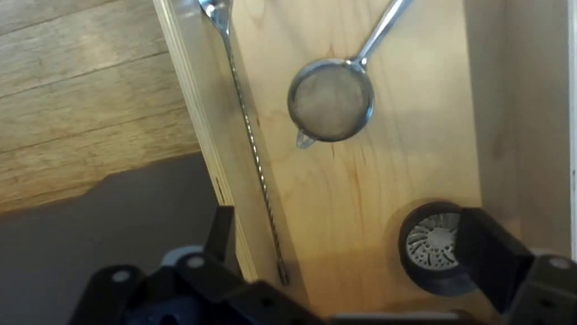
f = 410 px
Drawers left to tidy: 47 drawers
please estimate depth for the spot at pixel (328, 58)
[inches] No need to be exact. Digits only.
14
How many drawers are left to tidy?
47 drawers
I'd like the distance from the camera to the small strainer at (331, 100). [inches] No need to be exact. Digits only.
15
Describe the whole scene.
The camera looks down into a light wooden drawer holding a few metal bar or kitchen tools, including a long twisted utensil, a mesh strainer and a round black item with a slotted metal center. Outside the drawer there is a wooden floor and a dark gray area. Black gripper parts show along the bottom edge.
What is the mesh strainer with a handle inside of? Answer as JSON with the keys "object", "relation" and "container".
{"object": "mesh strainer", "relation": "in", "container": "wooden drawer"}
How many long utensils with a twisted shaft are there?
Just one
